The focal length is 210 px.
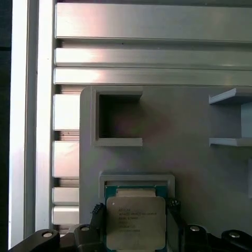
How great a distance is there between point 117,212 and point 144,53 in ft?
0.431

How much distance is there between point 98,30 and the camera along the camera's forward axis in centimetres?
18.0

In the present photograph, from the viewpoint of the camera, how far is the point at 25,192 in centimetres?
17.4

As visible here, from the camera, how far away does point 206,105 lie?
175mm

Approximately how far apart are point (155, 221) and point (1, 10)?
125.6 cm

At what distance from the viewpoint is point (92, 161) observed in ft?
0.558

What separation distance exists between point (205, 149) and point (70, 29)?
0.505ft

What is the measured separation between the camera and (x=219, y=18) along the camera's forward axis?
0.183 m

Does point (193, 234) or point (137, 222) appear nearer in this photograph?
point (193, 234)

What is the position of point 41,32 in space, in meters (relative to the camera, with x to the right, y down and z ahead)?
(-0.073, -0.080, 0.177)

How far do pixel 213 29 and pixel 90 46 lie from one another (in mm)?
109

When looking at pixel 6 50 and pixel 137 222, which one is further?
pixel 6 50

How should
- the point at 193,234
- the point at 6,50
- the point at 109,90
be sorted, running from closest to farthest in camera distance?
the point at 193,234
the point at 109,90
the point at 6,50

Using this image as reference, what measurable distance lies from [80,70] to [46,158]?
8.1 cm

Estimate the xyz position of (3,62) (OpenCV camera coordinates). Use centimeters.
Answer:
(-59.9, -31.1, 100.7)

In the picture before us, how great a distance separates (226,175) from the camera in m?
0.174

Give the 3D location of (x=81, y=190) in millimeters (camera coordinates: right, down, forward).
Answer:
(-36, 53, 168)

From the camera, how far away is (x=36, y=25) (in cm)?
17.8

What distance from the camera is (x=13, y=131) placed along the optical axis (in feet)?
0.567

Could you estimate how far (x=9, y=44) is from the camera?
1.014m

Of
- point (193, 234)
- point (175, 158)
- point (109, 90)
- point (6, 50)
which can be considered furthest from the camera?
point (6, 50)

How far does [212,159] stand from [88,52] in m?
0.140

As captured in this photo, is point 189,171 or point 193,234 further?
point 189,171
